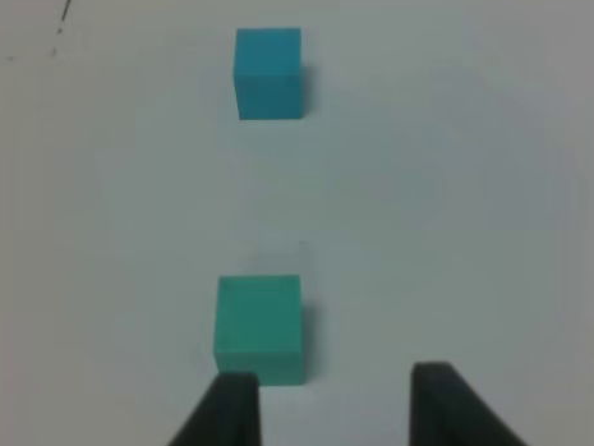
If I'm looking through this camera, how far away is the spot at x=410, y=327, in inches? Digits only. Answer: 15.5
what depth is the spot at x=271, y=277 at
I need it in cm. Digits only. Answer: 36.8
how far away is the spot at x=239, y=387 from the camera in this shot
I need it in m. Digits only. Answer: 0.109
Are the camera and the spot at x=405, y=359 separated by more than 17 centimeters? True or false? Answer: True
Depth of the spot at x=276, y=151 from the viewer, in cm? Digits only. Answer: 47.0
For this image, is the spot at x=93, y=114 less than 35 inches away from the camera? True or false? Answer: True
